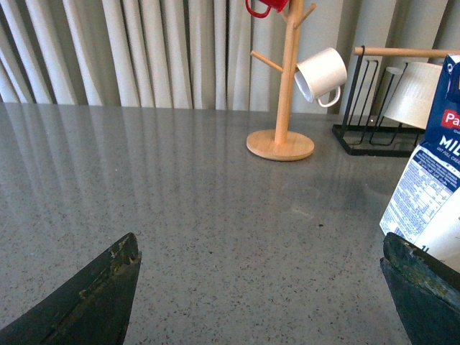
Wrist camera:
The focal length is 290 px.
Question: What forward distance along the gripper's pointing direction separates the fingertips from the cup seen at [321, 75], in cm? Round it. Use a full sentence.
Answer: Measured along the approach axis, the fingertips are short of the cup seen at [321, 75] by 39cm.

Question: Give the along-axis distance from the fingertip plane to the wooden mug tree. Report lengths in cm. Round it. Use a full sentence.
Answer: To be level with the wooden mug tree, the gripper must still advance 40cm.

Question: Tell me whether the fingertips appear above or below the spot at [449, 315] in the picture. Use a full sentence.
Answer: The fingertips appear above the spot at [449, 315] in the picture.

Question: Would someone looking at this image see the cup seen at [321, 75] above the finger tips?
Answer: Yes.

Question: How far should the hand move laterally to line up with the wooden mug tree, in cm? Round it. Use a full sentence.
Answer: Laterally, the wooden mug tree lies away from the gripper tips by 8cm to the right.

